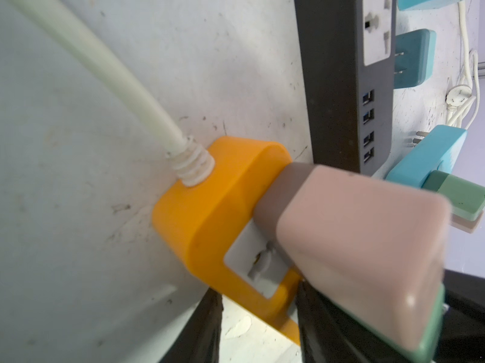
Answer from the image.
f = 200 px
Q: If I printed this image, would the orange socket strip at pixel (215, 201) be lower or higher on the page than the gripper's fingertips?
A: higher
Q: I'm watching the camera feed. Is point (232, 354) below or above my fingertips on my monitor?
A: below
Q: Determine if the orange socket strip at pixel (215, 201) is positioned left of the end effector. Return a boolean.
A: true
